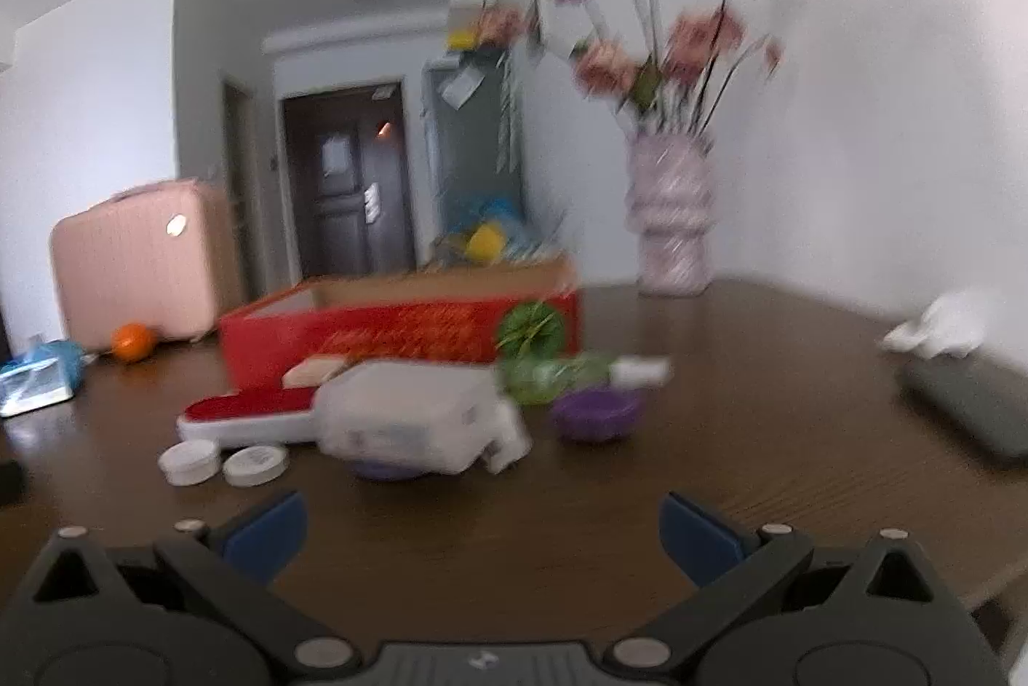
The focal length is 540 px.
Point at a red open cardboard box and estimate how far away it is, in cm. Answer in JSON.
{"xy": [404, 325], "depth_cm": 44.5}
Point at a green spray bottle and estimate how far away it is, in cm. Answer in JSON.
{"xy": [556, 376], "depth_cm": 38.0}
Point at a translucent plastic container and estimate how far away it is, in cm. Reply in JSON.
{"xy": [418, 420], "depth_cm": 25.6}
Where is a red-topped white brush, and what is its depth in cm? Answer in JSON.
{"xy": [251, 413], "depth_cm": 34.4}
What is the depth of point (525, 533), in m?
0.241
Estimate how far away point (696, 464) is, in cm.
28.2
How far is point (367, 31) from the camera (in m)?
4.015
